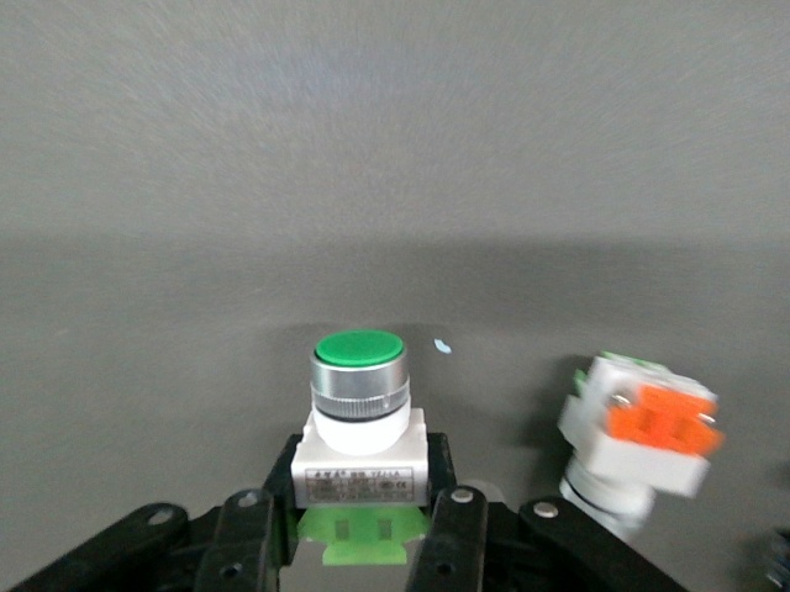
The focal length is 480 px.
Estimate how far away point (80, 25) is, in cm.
14.2
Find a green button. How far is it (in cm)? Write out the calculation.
Location: (358, 348)
Edges: (316, 348), (403, 348)
Span in the image = 403 - 316 = 87 px
Actual span ≈ 2.5 cm
Depth = focal length × actual span / span in the image = 480 × 2.5 / 87 = 13.8 cm
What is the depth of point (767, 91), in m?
0.149
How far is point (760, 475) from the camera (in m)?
0.187
